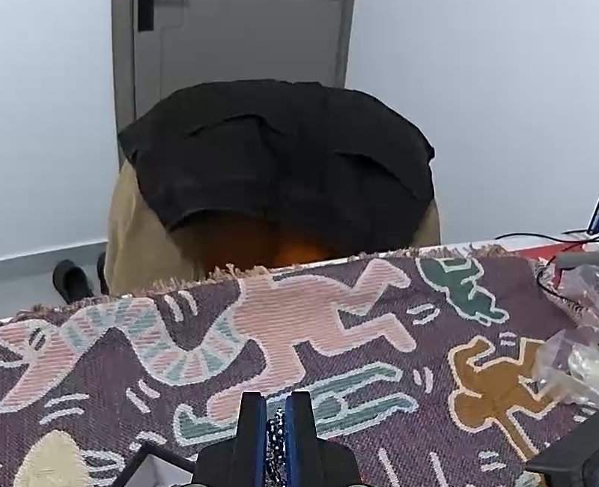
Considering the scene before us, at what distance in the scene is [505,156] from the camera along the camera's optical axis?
1128mm

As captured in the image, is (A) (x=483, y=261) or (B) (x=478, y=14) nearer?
(A) (x=483, y=261)

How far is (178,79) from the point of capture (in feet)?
4.96

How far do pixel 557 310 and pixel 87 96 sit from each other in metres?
1.49

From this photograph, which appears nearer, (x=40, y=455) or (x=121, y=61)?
(x=40, y=455)

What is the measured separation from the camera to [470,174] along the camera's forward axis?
1259 mm

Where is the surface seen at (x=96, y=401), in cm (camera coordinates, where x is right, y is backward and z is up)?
(-18.1, -36.6, -13.9)

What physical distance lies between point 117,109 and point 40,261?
2.238ft

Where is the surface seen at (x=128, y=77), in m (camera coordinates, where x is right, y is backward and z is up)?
(-0.572, -1.429, 0.578)

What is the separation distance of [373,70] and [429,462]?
150.6 centimetres

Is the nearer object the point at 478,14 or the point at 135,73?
the point at 478,14

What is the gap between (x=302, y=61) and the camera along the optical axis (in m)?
1.69

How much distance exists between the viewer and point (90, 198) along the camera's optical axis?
1.60 m

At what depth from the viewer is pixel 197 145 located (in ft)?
2.04

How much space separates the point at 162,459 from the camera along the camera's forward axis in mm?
280

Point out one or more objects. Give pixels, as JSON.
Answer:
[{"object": "thin silver chain", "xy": [280, 440]}]

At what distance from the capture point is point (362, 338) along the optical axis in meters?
0.47

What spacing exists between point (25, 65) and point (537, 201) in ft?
5.17
